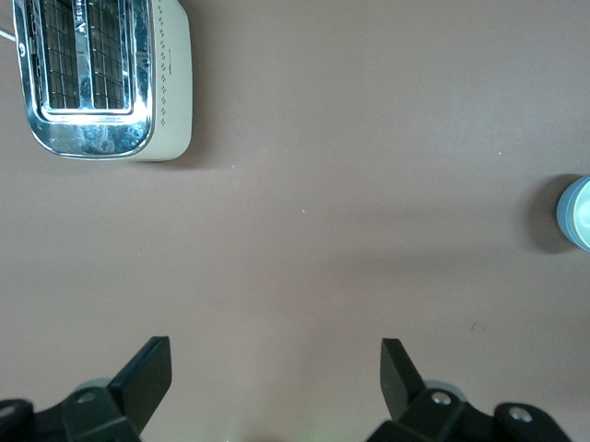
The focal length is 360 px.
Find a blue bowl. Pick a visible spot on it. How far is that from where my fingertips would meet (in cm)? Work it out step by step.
Where the fingertips would meet: at (275, 359), depth ≈ 16.4 cm
Blue bowl: at (561, 212), depth ≈ 56.5 cm
Forward = object depth - fingertip depth = 56.5 - 16.4 = 40.1 cm
Right of the fingertips ≈ 43.2 cm
Down from the fingertips ≈ -8.3 cm
Total distance = sqrt(forward^2 + right^2 + down^2) = sqrt(40.1^2 + 43.2^2 + (-8.3)^2) = 59.5 cm
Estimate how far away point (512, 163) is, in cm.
59.4
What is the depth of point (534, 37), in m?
0.56
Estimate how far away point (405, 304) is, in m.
0.63
